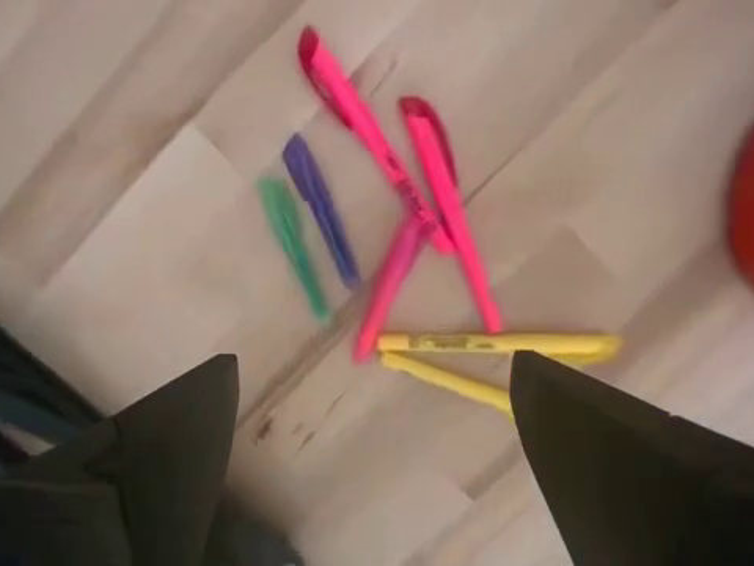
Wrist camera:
**Question:** Which side edge of the image is the pink marker at (424, 126) not nearer to than the green marker at (278, 202), right or left?
**Answer:** Left

**Question:** Starting above the pink marker at (424, 126), does the gripper need to move right in the image to reach the green marker at (278, 202)?
**Answer:** No

